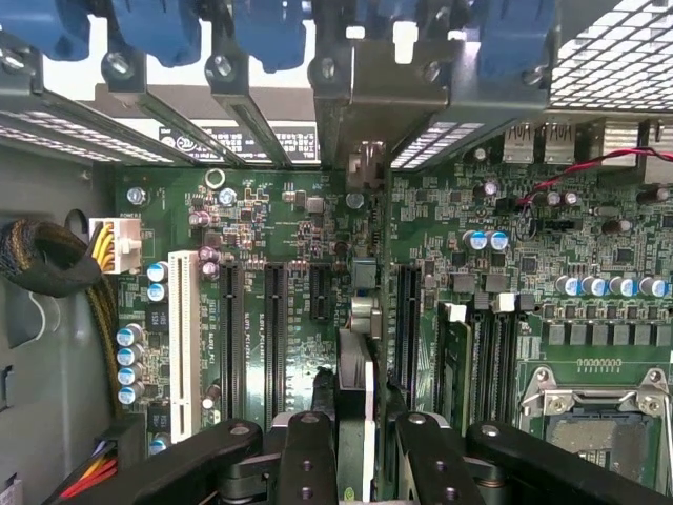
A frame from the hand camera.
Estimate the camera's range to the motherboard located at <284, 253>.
19.2 centimetres
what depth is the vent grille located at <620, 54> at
10.3 centimetres
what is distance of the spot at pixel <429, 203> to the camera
19.2 centimetres
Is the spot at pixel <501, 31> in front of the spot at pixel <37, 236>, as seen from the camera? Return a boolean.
True
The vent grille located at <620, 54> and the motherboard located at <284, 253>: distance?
14.0 centimetres
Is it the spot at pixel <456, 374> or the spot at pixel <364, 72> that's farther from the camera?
The spot at pixel <456, 374>
